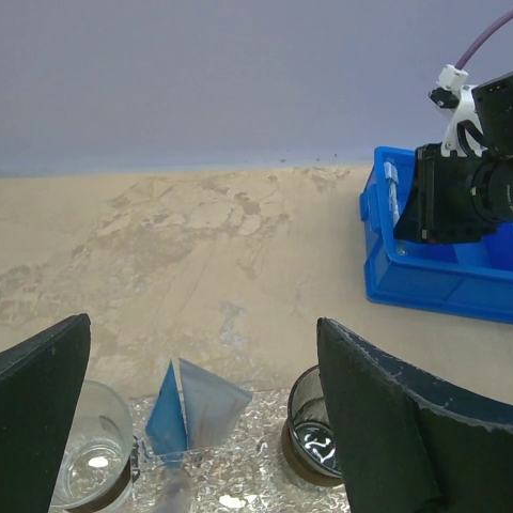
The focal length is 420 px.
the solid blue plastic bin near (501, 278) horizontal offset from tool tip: 0.293 metres to the right
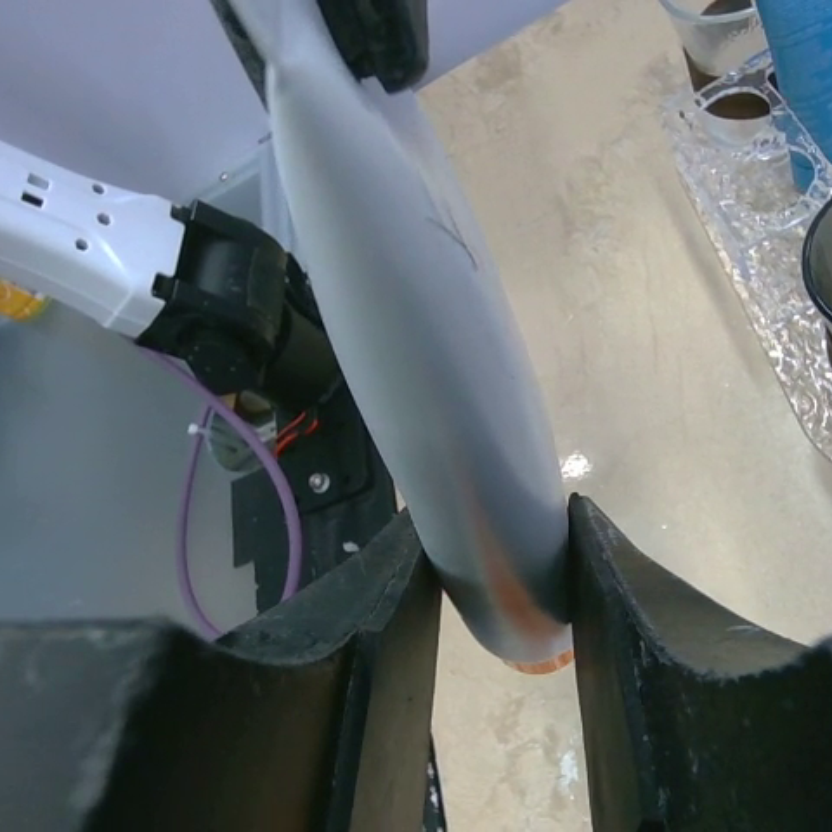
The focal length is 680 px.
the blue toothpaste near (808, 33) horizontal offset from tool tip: 0.131 metres to the right
